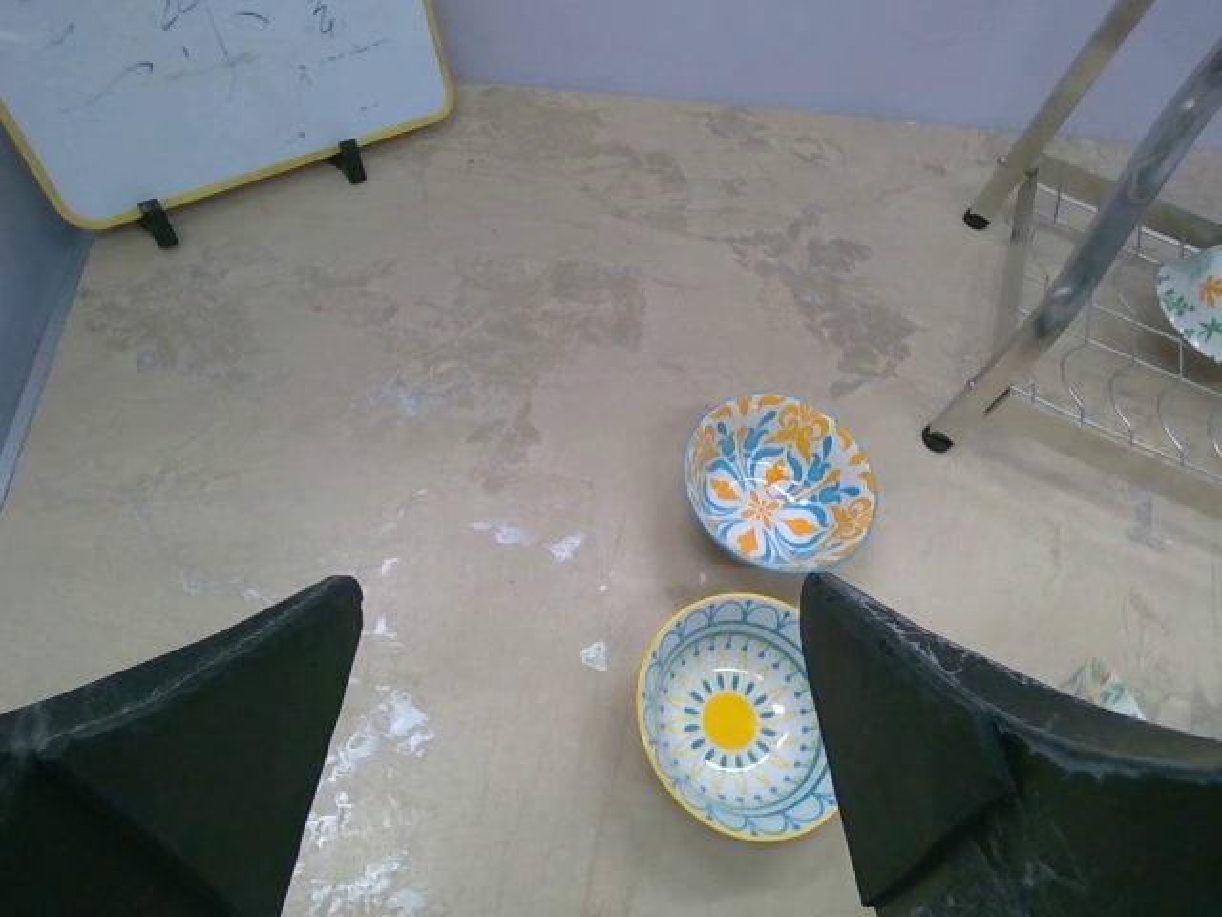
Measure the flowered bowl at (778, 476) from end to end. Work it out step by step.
True span: about 11.9 cm
Edges: (690, 439), (868, 528)
Span in the image = sqrt((868 - 690)^2 + (528 - 439)^2) = 199 px
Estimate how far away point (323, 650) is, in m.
0.13
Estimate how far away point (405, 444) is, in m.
0.48
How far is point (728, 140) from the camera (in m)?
0.68
